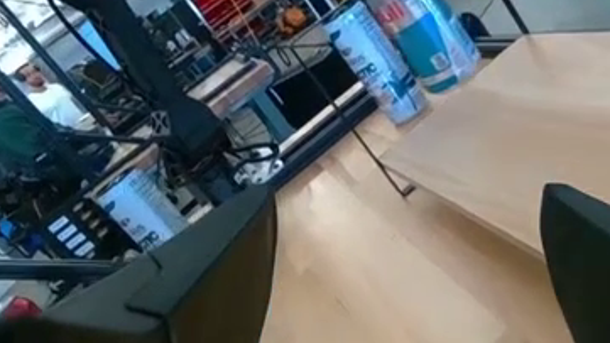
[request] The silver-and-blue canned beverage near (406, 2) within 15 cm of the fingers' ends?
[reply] no
